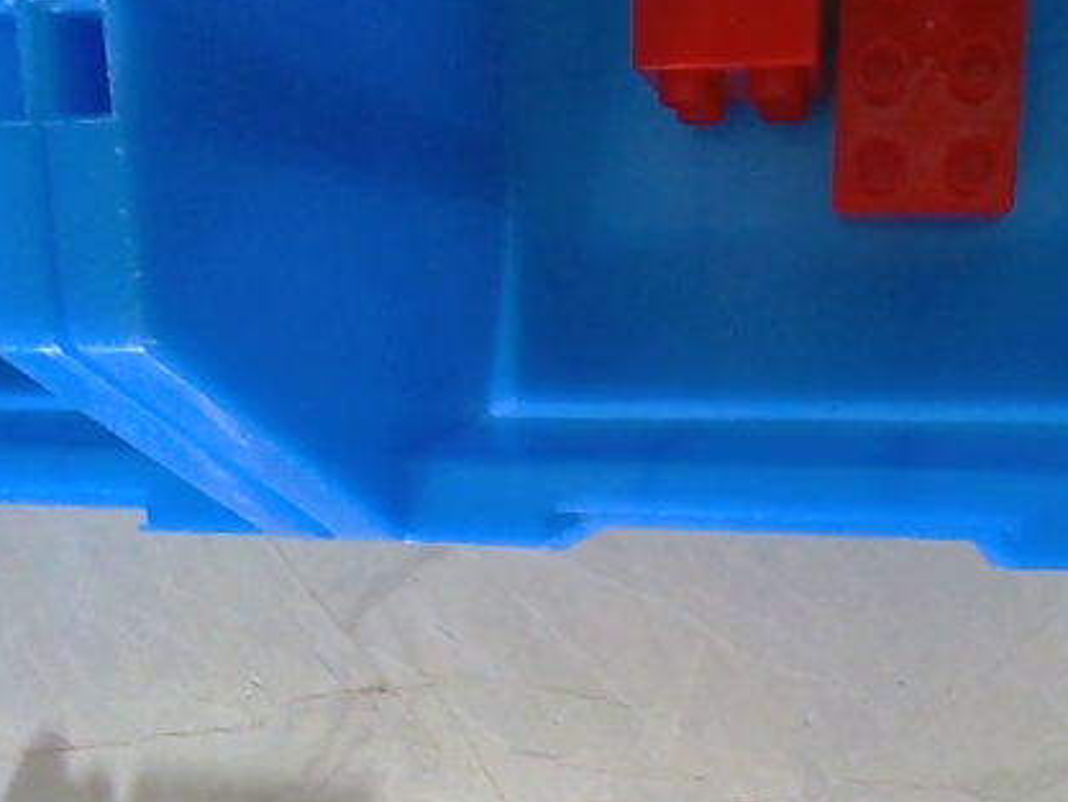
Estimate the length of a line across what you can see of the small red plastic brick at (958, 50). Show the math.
Real size ≈ 3.1 cm
Edges: (842, 46), (1026, 53)
Size in the image = sqrt((1026 - 842)^2 + (53 - 46)^2) = 184 px
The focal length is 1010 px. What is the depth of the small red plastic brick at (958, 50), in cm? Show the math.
Distance = focal length * real size / size in the image = 1010 * 3.1 / 184 = 17.0 cm
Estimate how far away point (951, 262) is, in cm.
19.7
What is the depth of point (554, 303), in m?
0.21
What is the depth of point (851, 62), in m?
0.17
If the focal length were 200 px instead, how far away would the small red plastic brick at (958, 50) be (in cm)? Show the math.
Distance = focal length * real size / size in the image = 200 * 3.1 / 184 = 3.4 cm
